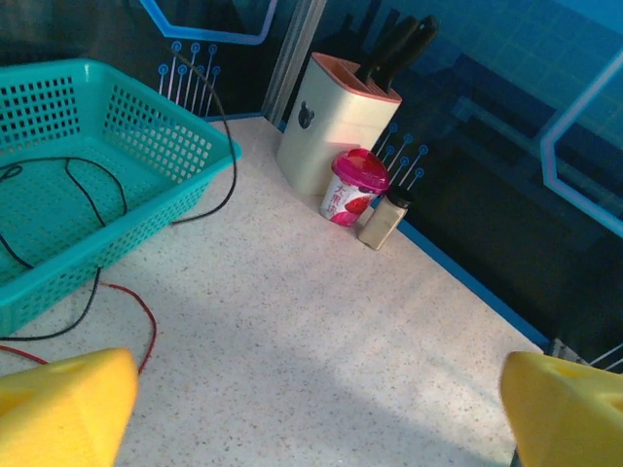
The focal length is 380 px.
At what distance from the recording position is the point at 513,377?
0.290 feet

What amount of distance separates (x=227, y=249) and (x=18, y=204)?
240mm

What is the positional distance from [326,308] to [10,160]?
43.4 cm

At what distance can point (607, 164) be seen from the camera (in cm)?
54.2

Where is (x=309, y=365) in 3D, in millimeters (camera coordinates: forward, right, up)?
(427, -3, -149)

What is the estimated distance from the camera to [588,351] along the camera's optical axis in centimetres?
63.0

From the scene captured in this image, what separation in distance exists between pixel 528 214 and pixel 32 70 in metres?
0.73

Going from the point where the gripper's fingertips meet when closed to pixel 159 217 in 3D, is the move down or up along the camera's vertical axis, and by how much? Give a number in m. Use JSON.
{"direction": "up", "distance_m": 0.052}

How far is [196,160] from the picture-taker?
52.3cm

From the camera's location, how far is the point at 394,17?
2.172 feet

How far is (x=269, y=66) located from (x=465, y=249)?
1.791 ft

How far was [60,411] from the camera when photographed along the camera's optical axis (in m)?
0.07

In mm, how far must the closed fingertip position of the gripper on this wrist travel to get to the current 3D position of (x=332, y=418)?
338

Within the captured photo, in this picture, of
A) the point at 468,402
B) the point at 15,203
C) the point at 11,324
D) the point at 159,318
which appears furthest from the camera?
the point at 468,402

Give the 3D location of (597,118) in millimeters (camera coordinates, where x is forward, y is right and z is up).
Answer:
(533, 406, 163)

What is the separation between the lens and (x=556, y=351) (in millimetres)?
627

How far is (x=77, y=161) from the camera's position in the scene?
0.51 m

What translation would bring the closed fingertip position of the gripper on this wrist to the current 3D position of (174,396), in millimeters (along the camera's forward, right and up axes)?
(254, -127, -117)

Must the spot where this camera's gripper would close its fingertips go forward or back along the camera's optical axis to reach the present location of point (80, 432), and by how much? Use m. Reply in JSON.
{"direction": "back", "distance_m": 0.019}

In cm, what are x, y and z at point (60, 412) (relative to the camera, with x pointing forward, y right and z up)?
(6.9, -4.6, -3.3)

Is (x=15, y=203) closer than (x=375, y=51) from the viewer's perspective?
Yes

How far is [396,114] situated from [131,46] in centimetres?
45.8

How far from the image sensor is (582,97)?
0.54 metres

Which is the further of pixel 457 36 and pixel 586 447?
pixel 457 36

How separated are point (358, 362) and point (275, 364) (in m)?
0.11

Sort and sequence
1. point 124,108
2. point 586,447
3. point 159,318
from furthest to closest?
point 124,108
point 159,318
point 586,447

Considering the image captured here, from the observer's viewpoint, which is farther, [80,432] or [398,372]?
[398,372]
